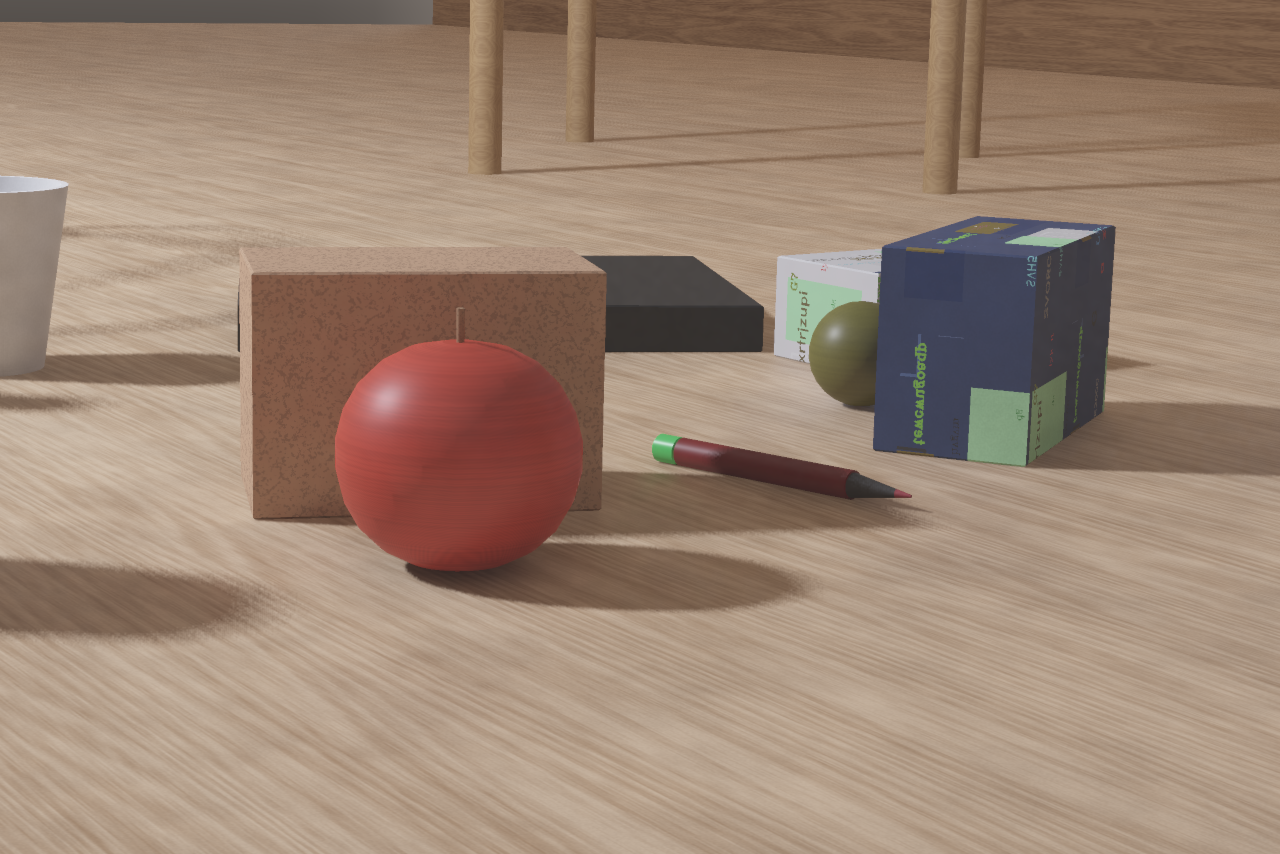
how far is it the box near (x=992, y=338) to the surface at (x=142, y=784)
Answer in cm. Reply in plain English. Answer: It's about 44.0 cm.
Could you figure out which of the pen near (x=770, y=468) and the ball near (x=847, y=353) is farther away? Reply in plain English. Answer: The ball is further away.
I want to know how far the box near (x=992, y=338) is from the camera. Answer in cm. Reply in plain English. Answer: It's 87.8 cm away.
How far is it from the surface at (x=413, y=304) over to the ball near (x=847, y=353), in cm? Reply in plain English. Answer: It comes to 25.8 cm.
